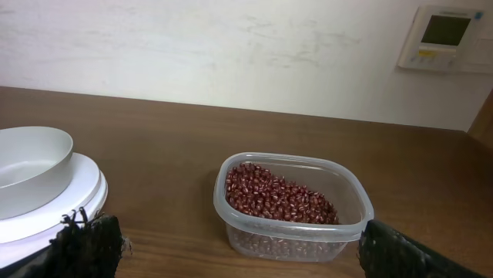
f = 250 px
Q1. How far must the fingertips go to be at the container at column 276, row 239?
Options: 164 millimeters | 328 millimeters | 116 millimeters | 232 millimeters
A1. 164 millimeters

